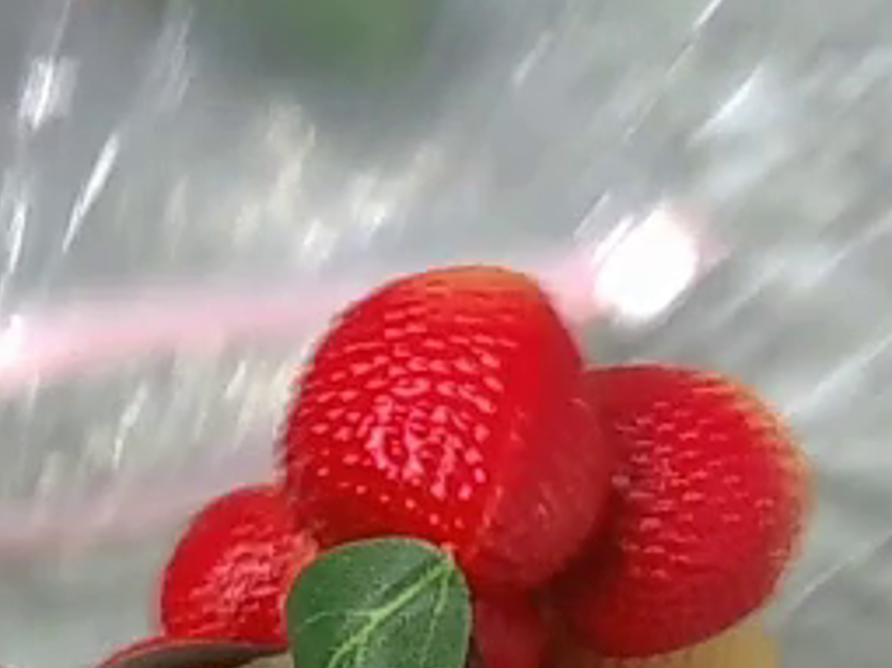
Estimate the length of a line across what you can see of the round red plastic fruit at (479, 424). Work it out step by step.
Physical size ~ 3.6 cm
Edge pixels: (302, 376), (606, 459)
Size in the image = sqrt((606 - 302)**2 + (459 - 376)**2) = 315 px
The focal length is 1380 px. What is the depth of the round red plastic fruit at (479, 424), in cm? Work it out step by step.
Distance = focal length * physical size / size in the image = 1380 * 3.6 / 315 = 15.8 cm
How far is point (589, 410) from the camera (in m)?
0.16
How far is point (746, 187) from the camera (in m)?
0.33
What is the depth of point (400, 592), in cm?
11.5
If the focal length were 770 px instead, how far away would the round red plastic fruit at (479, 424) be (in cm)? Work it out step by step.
Distance = focal length * physical size / size in the image = 770 * 3.6 / 315 = 8.8 cm
